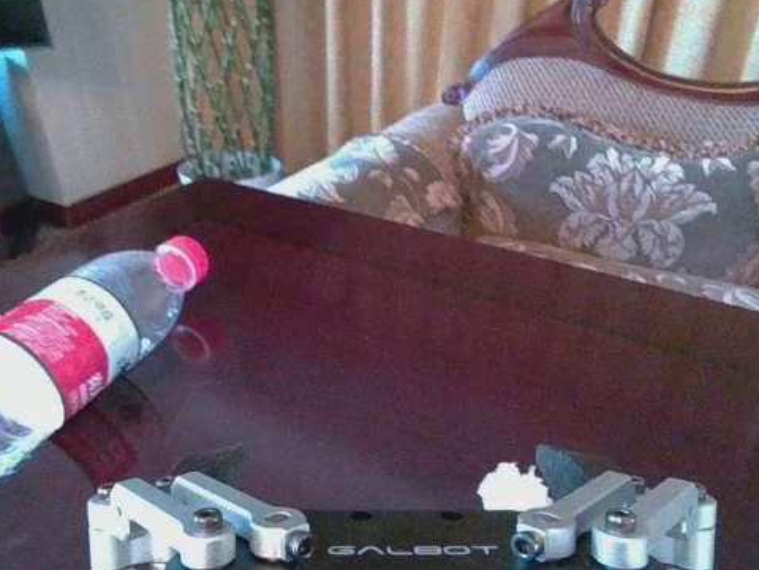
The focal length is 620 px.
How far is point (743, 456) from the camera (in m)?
0.297
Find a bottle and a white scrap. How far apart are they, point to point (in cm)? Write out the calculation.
Bottle: at (27, 366), depth ~ 28.6 cm
White scrap: at (511, 483), depth ~ 27.9 cm
Offset across the image ~ 22.9 cm
Depth offset = 28.6 - 27.9 = 0.7 cm
Distance = sqrt(offset across the image**2 + depth offset**2) = sqrt(22.9**2 + 0.7**2) = 22.9 cm
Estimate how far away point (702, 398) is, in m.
0.333
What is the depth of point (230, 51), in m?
1.864
